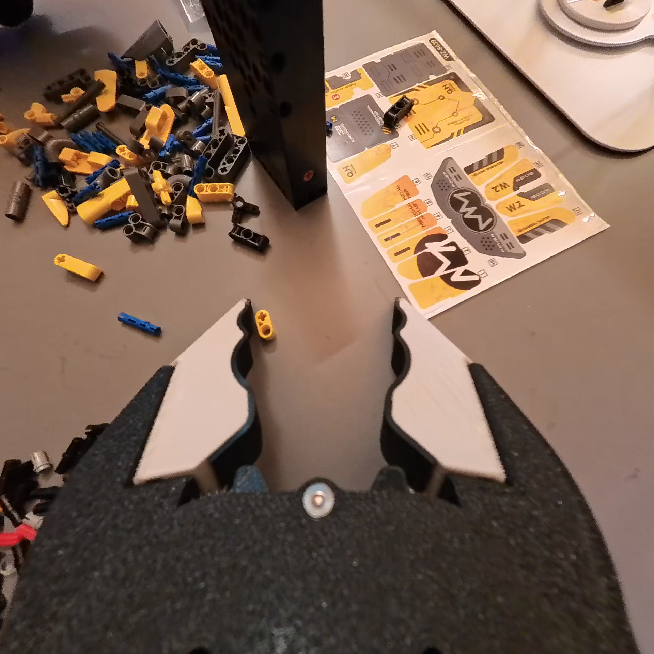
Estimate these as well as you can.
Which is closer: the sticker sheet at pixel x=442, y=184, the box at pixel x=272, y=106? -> box
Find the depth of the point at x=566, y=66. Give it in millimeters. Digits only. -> 192
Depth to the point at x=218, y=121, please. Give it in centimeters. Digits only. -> 17.9
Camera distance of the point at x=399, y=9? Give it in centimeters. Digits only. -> 21.5
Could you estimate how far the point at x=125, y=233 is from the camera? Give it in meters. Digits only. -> 0.160
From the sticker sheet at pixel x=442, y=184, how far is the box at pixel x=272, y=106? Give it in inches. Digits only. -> 4.5
